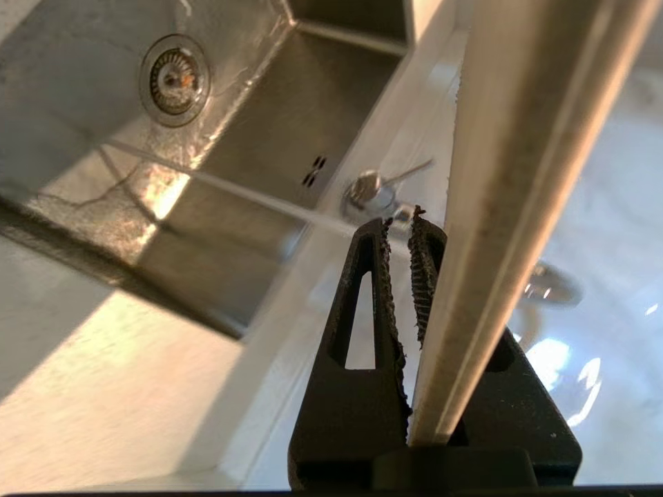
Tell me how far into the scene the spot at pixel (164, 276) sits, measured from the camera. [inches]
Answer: 22.6 in
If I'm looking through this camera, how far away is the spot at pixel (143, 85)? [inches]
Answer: 20.0 in
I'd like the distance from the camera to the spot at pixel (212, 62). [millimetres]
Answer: 577 mm
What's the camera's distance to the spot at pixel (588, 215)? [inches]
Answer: 22.2 in
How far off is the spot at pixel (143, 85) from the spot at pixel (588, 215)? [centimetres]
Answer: 56.5 cm
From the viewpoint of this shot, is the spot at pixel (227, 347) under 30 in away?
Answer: yes
